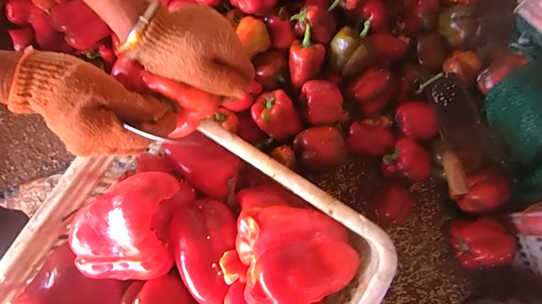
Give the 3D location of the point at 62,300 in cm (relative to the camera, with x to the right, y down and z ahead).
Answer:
(-25.1, 17.9, 38.3)

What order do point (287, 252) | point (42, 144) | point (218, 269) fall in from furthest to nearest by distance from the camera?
point (42, 144)
point (218, 269)
point (287, 252)

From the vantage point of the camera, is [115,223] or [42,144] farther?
[42,144]

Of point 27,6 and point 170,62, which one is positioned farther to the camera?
point 27,6

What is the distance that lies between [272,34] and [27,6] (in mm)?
575

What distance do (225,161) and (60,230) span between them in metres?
0.221

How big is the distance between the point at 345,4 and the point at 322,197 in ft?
1.781

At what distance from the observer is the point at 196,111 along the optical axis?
336 mm

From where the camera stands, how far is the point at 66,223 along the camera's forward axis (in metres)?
0.397

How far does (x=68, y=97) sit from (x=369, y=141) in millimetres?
563

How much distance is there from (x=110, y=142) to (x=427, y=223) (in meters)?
0.652

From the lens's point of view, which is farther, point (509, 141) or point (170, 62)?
point (509, 141)

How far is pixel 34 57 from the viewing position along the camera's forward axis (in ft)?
0.912

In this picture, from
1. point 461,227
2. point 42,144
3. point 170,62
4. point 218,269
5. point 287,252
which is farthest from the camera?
point 42,144

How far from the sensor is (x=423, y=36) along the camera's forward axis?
76.5 centimetres

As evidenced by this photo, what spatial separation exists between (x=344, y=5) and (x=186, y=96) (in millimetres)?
541

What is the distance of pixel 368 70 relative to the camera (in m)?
0.697

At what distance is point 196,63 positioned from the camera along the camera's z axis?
11.70 inches

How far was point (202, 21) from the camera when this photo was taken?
306 mm

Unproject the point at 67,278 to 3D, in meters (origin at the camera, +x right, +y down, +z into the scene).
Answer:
(-0.250, 0.155, 0.390)

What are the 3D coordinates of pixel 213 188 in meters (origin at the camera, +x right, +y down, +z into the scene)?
(-0.077, 0.048, 0.422)

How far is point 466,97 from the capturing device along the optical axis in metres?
0.699

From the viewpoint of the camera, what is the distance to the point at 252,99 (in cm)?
67.9
